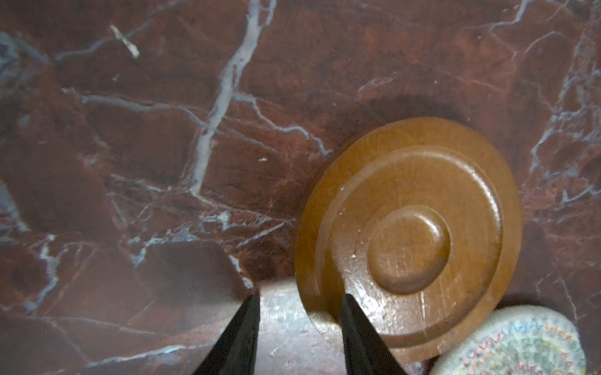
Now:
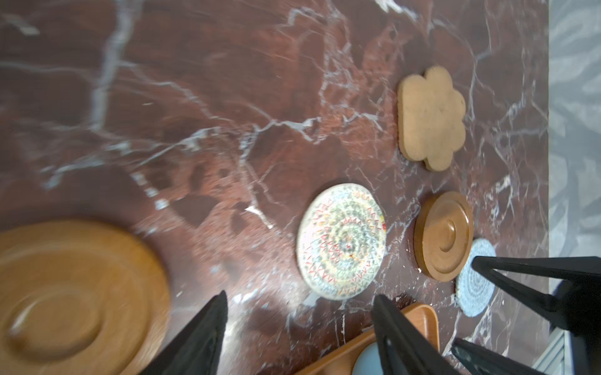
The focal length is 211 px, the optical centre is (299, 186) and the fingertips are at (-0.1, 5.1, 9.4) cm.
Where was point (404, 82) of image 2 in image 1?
out of view
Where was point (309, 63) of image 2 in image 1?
[530, 94]
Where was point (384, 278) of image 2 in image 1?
out of view
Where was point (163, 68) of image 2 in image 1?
[290, 105]
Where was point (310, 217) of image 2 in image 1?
[463, 355]
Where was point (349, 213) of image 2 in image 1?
[528, 356]
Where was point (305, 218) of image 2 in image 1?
[455, 355]
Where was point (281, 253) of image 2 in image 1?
out of view
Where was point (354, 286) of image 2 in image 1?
out of view
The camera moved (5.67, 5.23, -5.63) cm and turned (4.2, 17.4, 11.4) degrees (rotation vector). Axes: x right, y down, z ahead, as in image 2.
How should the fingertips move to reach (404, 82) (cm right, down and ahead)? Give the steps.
Match in image 1: out of view, so can't triangulate
Depth: about 23.1 cm
Right of the camera: about 11.5 cm
Down from the camera: about -10.7 cm
From the fingertips = (right, down, depth) - fingertips = (11.5, -10.7, 23.1) - (-0.1, 5.1, 9.4) = (11.6, -15.8, 13.7) cm
Is that point where the fingertips would close? no
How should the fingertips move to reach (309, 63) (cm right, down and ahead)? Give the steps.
Match in image 1: (530, 94)
Lens distortion: small
Without the rotation = (530, 94) rotated by (-4.2, -17.4, -11.4) degrees = (403, 101)
Disparity in x = 403 - 309 = 94 px
Pixels from centre = 403 - 299 = 104 px
Depth = (focal length * move right - pixels from centre * move ahead) / disparity = (211 * 5.67 - 104 * (-5.63)) / 94 = (1196.37 - (-585.52)) / 94 = 1781.89 / 94 = 19.0 cm
Right of the camera: about 0.9 cm
Down from the camera: about -10.4 cm
From the fingertips = (right, down, depth) - fingertips = (0.9, -10.4, 19.0) - (-0.1, 5.1, 9.4) = (1.0, -15.5, 9.6) cm
Is that point where the fingertips would close? no
